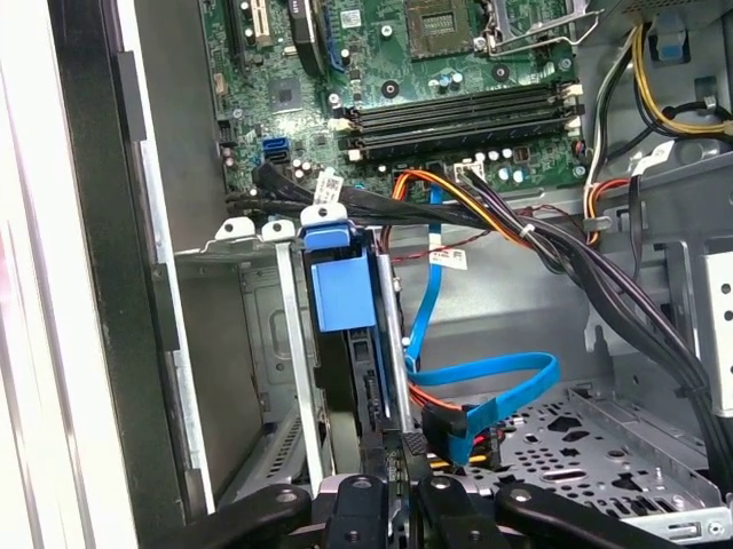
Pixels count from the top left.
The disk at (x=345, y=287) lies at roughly 17 centimeters from the camera.
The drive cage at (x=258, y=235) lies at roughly 17 centimeters from the camera.
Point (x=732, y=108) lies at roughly 31 centimeters from the camera.
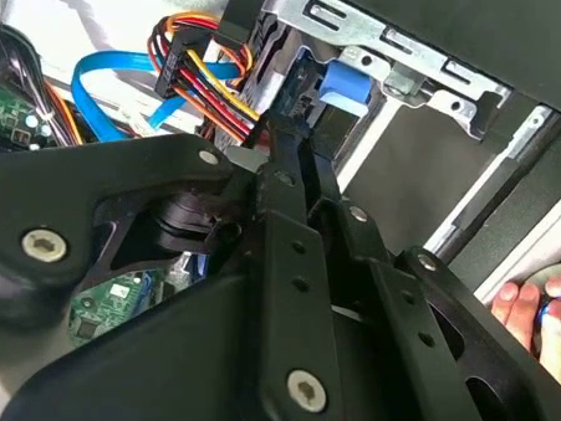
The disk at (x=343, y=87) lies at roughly 16 centimeters from the camera.
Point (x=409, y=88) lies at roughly 16 centimeters from the camera.
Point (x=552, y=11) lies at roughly 14 centimeters from the camera.
